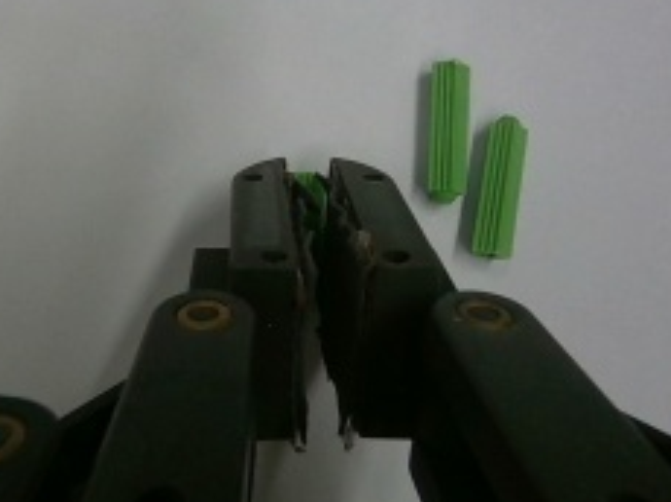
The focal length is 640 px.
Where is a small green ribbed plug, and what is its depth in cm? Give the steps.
Location: (509, 132)
Edges: (491, 254), (510, 118)
Span in the image = √((510 − 491)² + (254 − 118)²) = 137 px
Actual span ≈ 2.5 cm
Distance from the camera = focal length × actual span ÷ span in the image = 640 × 2.5 ÷ 137 = 11.7 cm
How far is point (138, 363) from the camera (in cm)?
6.5
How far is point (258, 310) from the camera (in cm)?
7.8
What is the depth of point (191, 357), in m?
0.065
